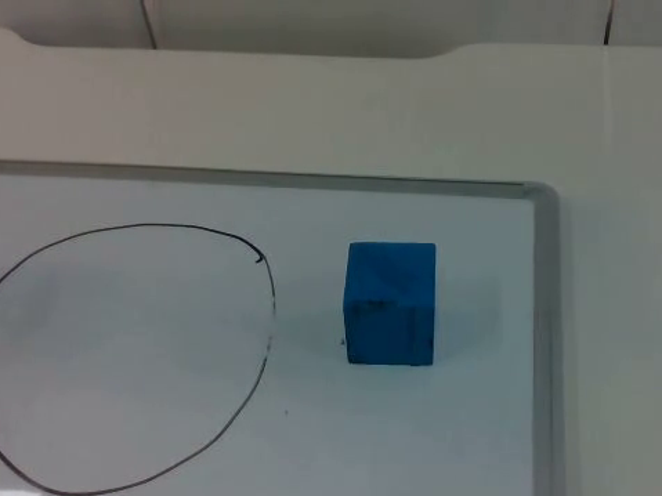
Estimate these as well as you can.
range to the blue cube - 17.7 inches
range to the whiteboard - 19.4 inches
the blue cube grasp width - 1.9 inches
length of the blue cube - 2.6 inches
